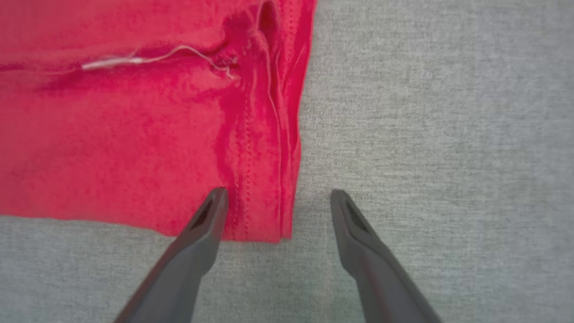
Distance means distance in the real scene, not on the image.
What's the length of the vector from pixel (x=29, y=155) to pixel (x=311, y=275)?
Looks like 0.144 m.

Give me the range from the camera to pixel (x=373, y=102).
The depth is 0.113 m.

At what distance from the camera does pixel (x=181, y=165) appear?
Close to 0.112 m.

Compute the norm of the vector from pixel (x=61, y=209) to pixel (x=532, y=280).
My estimate is 0.211 m.

